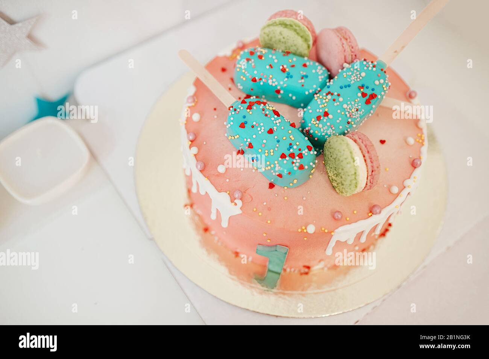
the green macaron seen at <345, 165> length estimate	4cm
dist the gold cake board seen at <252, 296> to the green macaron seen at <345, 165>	14cm
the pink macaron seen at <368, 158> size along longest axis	4cm
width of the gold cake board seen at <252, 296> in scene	24cm
